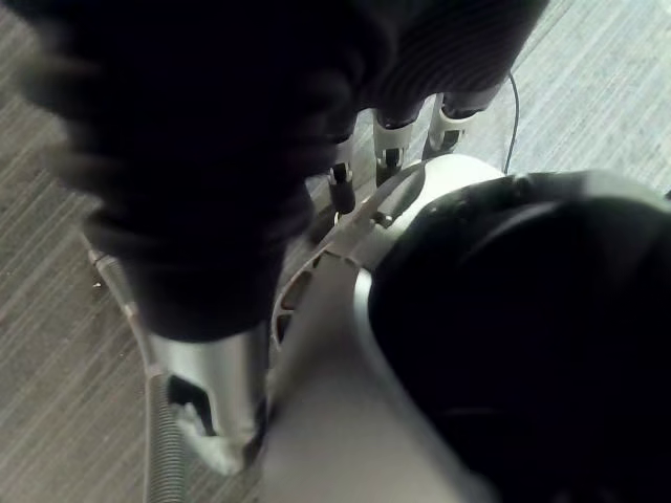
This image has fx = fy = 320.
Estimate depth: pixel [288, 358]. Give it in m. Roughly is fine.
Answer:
0.09 meters
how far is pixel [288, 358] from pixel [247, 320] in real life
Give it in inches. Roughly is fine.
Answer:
1 inch
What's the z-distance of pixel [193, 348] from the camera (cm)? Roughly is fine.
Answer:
6 centimeters
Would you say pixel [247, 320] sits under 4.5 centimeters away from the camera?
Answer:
No
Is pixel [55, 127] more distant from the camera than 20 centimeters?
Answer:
Yes
